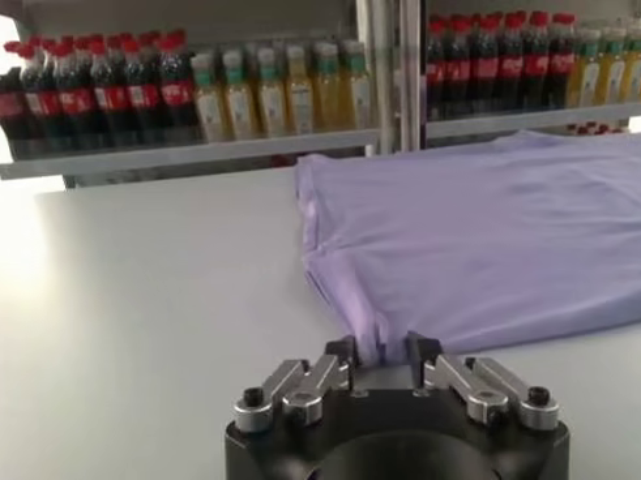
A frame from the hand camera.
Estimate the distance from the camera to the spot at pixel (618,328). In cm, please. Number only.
23
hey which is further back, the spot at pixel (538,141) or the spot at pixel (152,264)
spot at pixel (538,141)
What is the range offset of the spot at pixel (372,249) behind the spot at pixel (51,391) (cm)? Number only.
11
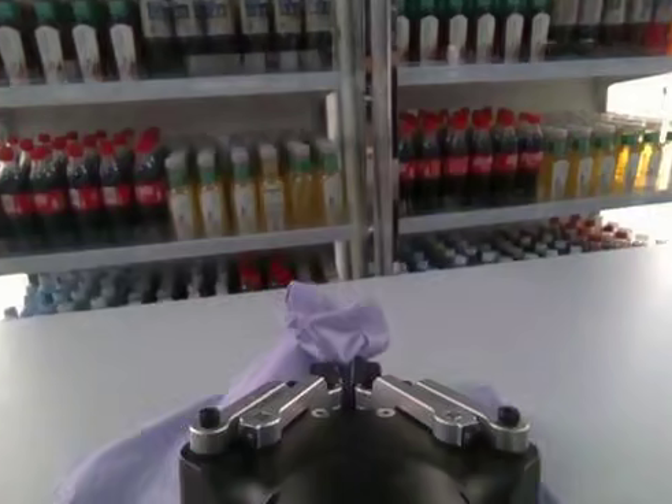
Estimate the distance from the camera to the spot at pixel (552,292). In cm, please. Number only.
54
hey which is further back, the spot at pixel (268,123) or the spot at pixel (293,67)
spot at pixel (268,123)
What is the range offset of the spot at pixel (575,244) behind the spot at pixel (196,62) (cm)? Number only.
37
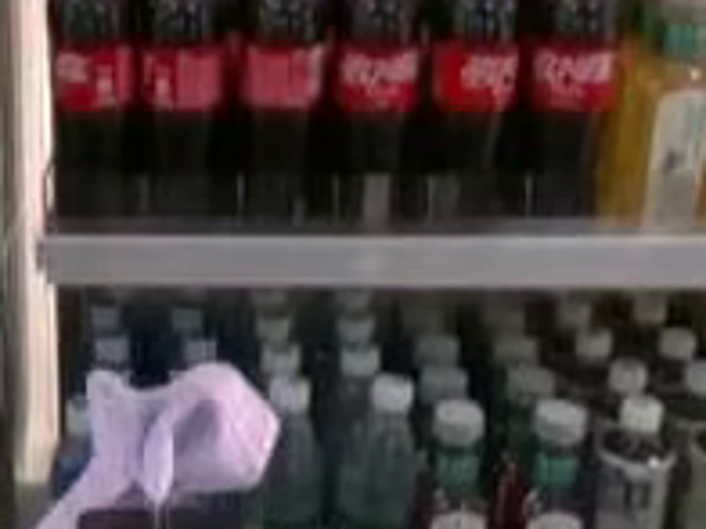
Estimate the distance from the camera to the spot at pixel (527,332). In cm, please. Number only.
114
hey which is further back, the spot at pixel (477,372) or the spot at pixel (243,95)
spot at pixel (477,372)
